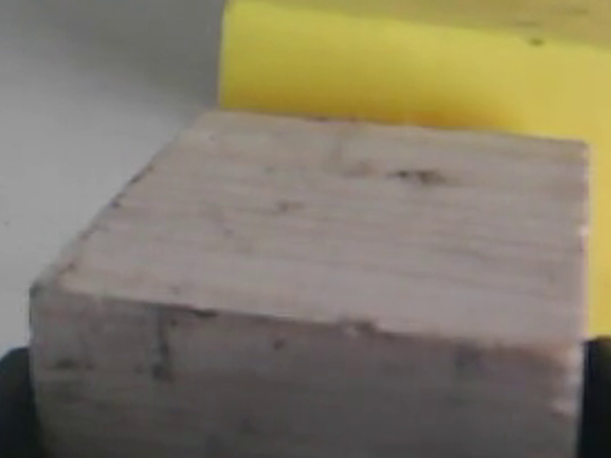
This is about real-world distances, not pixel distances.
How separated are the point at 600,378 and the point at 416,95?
52mm

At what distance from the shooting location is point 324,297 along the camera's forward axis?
0.308 ft

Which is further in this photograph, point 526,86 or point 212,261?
point 526,86

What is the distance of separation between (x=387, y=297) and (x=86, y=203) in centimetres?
25.6

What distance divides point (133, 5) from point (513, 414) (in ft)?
0.80

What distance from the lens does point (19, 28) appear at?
1.077ft

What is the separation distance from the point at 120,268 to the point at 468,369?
32 millimetres

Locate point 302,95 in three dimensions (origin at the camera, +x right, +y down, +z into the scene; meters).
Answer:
(0.000, -0.018, 0.151)

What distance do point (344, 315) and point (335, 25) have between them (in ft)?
0.21

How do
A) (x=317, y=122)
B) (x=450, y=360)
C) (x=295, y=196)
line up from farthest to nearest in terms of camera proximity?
1. (x=317, y=122)
2. (x=295, y=196)
3. (x=450, y=360)

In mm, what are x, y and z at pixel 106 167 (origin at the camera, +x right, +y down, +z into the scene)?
(-60, -19, 333)

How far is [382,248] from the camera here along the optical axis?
10.4 centimetres

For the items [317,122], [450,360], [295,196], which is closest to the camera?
[450,360]

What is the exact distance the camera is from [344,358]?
0.09m

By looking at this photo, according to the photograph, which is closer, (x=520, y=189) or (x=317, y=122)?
(x=520, y=189)

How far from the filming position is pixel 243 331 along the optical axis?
0.303 feet

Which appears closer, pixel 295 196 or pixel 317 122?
pixel 295 196

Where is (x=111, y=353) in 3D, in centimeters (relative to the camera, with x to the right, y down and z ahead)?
(-1.7, 1.1, 9.7)

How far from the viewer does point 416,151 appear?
0.13m

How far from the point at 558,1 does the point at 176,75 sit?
0.16 meters

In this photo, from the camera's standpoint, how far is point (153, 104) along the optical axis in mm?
320

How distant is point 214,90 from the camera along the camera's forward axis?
31.2 cm

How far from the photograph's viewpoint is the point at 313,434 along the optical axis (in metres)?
0.10
